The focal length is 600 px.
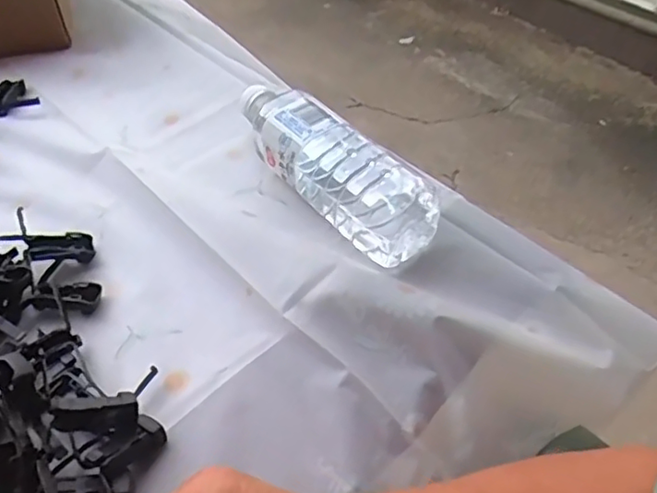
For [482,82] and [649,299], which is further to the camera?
[482,82]

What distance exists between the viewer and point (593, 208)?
1250 mm

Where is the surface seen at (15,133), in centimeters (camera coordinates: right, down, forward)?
(-29.2, -10.5, 55.1)

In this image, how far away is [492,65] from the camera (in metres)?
1.697

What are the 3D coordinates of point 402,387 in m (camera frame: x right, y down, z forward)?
(0.046, 0.088, 0.377)

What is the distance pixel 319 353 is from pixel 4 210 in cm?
30.2

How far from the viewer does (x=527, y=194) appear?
128.2 centimetres

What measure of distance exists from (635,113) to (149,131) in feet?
4.205

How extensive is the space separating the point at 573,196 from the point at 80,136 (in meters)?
1.054

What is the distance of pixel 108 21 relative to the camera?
2.277 feet

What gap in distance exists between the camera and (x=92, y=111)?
57.6cm

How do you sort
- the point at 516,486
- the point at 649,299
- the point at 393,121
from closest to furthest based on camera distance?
1. the point at 516,486
2. the point at 649,299
3. the point at 393,121

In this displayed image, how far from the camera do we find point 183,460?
34.9 cm

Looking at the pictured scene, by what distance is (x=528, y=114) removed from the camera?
1499 millimetres

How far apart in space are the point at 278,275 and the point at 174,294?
2.98 inches

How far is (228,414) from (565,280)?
9.57 inches

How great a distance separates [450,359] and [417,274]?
2.79 inches

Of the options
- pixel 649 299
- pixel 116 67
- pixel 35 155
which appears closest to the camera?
pixel 35 155

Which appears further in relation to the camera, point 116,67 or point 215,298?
point 116,67

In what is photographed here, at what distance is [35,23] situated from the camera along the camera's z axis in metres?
0.629

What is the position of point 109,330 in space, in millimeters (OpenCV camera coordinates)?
(-150, 58, 408)

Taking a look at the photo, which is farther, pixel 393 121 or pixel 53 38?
pixel 393 121

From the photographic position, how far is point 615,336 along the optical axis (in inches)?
15.53
